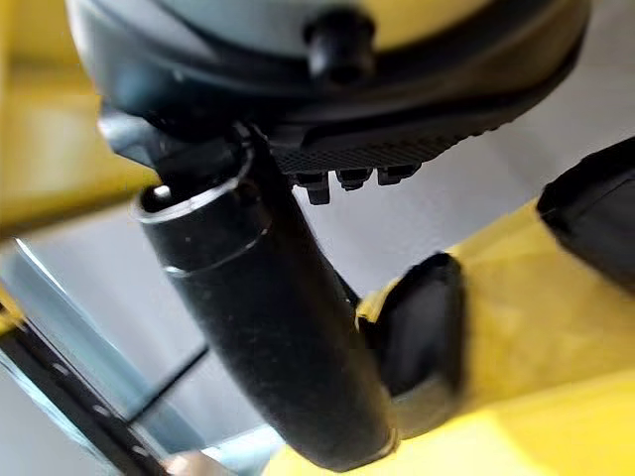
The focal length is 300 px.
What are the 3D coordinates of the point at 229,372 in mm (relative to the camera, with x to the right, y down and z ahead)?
(-18, 27, 63)

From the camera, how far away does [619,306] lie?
20.0 cm

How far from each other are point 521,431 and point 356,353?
0.19m

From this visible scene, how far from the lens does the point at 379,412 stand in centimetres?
7.7

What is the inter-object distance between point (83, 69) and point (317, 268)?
0.23 metres

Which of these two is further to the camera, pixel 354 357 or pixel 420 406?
pixel 420 406

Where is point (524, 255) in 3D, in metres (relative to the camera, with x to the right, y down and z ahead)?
(0.223, 0.010, 0.319)

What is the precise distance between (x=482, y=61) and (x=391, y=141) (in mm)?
21

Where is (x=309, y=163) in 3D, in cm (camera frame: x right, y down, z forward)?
(-0.2, -2.0, 7.3)

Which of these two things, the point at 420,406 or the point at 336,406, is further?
the point at 420,406

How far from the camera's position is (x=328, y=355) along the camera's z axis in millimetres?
63

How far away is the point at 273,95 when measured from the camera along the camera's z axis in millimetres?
51

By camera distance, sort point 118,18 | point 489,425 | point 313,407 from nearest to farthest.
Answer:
point 118,18 < point 313,407 < point 489,425

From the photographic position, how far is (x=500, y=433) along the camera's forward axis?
19.2cm

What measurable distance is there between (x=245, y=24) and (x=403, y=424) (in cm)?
28.1

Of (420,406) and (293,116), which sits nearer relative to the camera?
(293,116)

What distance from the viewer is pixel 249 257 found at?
5.2 cm

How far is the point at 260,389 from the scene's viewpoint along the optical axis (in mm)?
64

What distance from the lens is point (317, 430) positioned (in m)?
0.07

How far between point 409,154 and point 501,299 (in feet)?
0.92

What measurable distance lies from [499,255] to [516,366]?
0.539 feet

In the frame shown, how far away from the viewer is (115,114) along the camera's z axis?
0.183 feet

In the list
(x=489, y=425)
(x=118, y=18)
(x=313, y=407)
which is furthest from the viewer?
(x=489, y=425)
